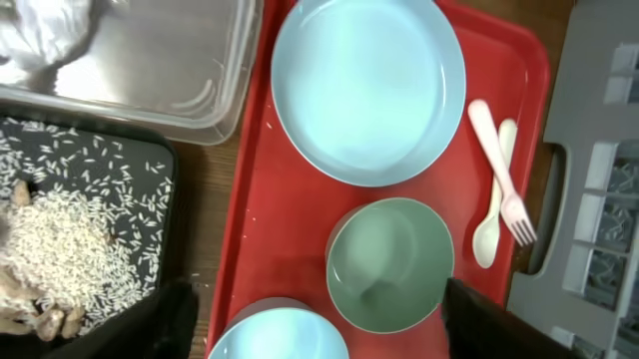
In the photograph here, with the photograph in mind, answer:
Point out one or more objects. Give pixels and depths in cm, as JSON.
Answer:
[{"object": "black tray", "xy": [110, 159], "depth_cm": 25.5}]

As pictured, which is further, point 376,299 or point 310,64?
point 376,299

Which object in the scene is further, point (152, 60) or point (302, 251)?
point (302, 251)

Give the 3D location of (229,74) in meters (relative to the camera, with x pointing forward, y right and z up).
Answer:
(0.265, -0.075, 0.087)

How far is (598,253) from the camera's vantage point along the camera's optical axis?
303 mm

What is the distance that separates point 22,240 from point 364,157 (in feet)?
0.927

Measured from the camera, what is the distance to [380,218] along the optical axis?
31.2 centimetres

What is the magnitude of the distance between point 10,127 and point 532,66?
0.476 meters

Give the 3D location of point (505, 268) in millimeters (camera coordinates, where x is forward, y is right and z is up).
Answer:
(350, 201, -96)

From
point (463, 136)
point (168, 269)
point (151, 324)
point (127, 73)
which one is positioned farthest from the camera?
point (463, 136)

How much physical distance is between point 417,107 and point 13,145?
1.103ft

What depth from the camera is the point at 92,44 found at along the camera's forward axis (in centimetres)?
24.4

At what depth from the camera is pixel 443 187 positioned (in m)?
0.335

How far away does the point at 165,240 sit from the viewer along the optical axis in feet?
0.792

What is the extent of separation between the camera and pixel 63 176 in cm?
24.7

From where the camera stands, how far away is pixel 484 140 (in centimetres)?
33.0

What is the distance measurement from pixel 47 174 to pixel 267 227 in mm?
174

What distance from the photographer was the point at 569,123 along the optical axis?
34.3 cm
